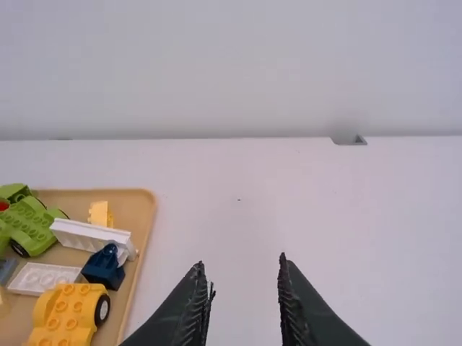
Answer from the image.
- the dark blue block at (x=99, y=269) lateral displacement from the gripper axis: left by 5.5 inches
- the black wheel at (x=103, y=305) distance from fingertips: 9.3 inches
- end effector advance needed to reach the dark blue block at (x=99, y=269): 5.6 inches
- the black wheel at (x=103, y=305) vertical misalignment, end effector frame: down by 6.3 inches
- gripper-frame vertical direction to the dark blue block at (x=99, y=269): down
